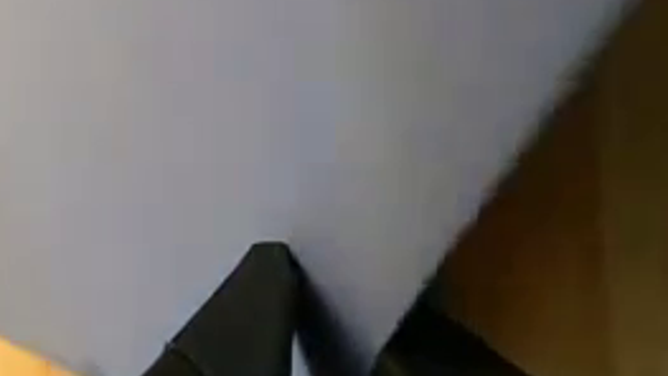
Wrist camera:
<question>From where the camera is, is pixel <77, 346> the more distant one compared to pixel <369, 59>?
A. No
B. Yes</question>
<answer>B</answer>
<question>Find the real distance, not the image one, between pixel <77, 346> and pixel <661, 326>.
A. 16.1 cm
B. 7.5 cm</question>
<answer>A</answer>
<question>Please report the distance between the lens and pixel <661, 326>.
A. 13.9 cm
B. 29.5 cm
C. 20.2 cm
D. 9.6 cm</question>
<answer>A</answer>
<question>Report the depth value at pixel <458, 161>.
A. 15.6 cm
B. 32.3 cm</question>
<answer>A</answer>
<question>Estimate the camera's range to pixel <161, 3>.
A. 19.9 cm
B. 9.9 cm</question>
<answer>A</answer>
